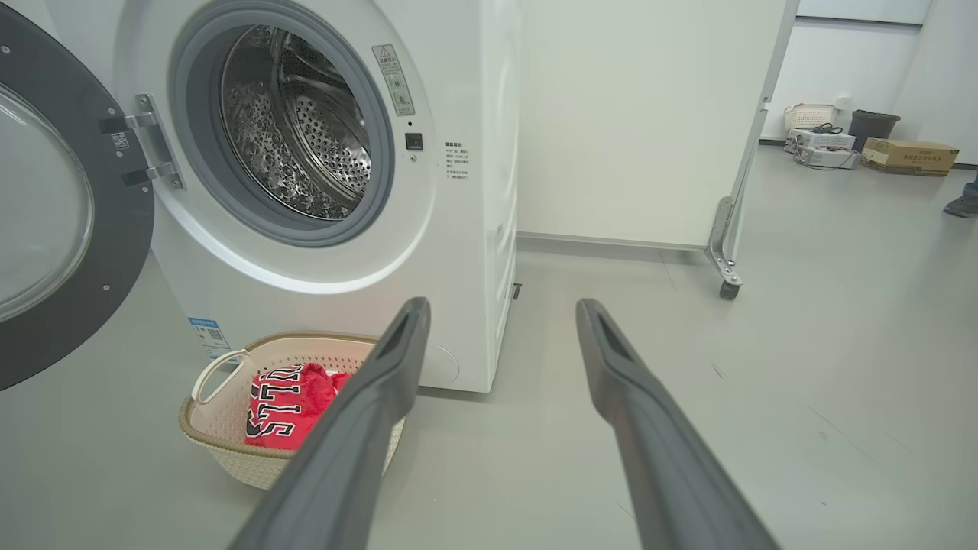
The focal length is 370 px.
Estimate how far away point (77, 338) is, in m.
0.481
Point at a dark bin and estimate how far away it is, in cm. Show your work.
Location: (873, 127)
Endpoints: (849, 129), (888, 135)
Span in the image = √((888 − 849)² + (135 − 129)²) = 39 px
Physical span ≈ 24.9 cm
Distance = focal length × physical span ÷ span in the image = 370 × 24.9 ÷ 39 = 236.2 cm
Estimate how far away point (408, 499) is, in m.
0.563
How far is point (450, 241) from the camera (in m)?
0.539
